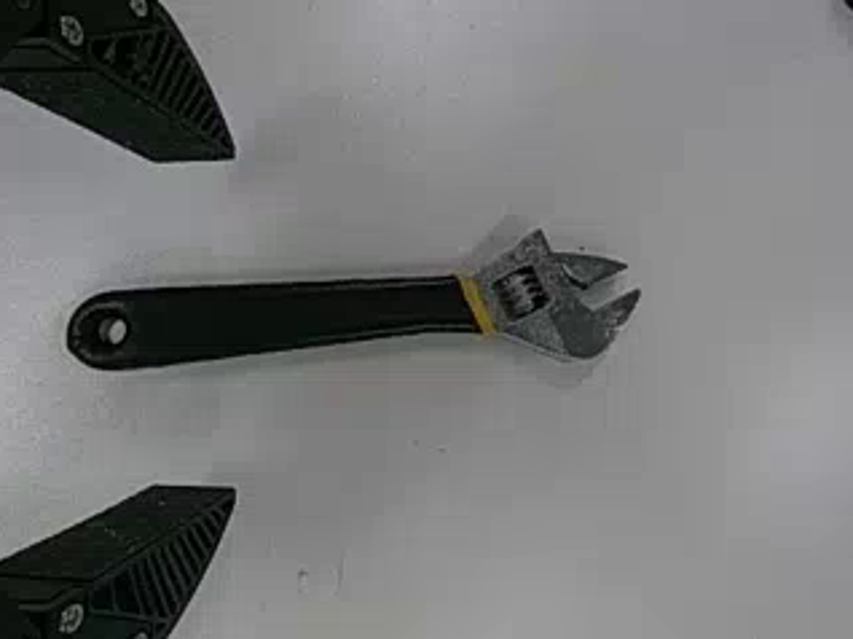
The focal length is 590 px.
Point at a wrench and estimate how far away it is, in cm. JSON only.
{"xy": [154, 328], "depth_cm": 18.4}
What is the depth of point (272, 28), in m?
0.212
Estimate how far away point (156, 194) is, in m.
0.198
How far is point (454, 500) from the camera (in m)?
0.206
